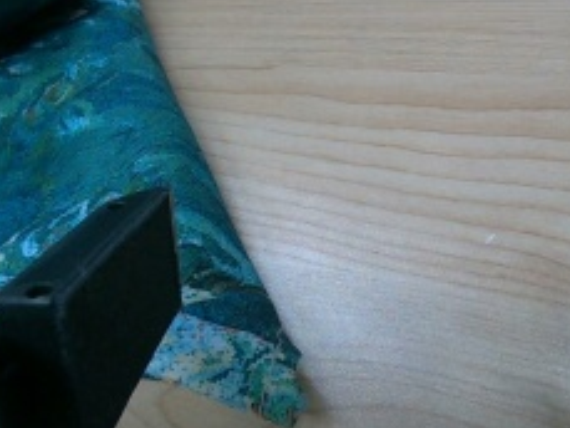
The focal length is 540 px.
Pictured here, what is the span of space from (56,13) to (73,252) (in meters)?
0.205

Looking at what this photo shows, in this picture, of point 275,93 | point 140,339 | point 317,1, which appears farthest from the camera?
point 317,1

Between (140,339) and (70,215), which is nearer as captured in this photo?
(140,339)

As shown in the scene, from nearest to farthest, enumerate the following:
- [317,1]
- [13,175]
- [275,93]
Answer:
[13,175], [275,93], [317,1]

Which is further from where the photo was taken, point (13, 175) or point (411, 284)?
point (13, 175)

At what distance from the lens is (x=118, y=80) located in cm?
18.6

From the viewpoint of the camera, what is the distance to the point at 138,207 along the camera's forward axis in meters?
0.083

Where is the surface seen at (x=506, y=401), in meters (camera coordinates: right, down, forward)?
(0.047, 0.040, 0.113)

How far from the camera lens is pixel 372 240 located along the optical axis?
0.491 feet

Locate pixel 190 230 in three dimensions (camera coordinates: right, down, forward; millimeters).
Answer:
(-21, 4, 124)

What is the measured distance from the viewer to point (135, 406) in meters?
0.138

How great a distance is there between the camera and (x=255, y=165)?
0.598 feet

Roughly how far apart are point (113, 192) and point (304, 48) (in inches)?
4.50

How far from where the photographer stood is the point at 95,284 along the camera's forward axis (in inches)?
2.69

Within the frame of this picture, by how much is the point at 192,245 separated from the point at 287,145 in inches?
2.93

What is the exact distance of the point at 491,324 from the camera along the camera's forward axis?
124 millimetres

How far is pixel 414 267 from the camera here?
0.459 ft

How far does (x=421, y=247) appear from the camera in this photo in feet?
0.470

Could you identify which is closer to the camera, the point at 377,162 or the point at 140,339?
the point at 140,339

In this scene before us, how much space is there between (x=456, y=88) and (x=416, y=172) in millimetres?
41

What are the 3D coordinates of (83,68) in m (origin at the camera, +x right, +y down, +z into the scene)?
(-0.070, -0.051, 0.194)

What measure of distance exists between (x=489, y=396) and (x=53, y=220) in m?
0.107

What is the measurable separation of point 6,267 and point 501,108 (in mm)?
146
